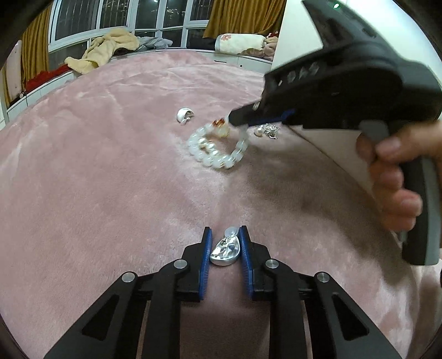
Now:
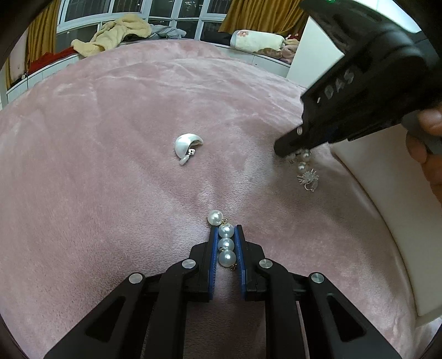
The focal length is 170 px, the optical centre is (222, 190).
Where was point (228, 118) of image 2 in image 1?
[211, 102]
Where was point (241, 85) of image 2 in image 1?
[222, 83]
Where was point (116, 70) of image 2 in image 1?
[123, 80]
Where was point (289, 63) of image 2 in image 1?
[271, 60]
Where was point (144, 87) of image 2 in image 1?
[149, 90]
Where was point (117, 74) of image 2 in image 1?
[126, 82]
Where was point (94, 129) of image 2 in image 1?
[121, 115]
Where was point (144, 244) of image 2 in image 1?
[162, 159]
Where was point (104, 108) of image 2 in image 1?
[124, 104]
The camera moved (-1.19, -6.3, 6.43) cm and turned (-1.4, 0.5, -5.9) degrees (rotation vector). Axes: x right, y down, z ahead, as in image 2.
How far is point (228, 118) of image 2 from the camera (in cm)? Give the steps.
Match in image 1: (211, 102)
Lens distortion: too large to triangulate
Depth ≈ 16.7 cm
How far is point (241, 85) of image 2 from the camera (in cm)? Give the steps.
Match in image 1: (222, 83)
Lens distortion: too large to triangulate
Depth ≈ 25.9 cm
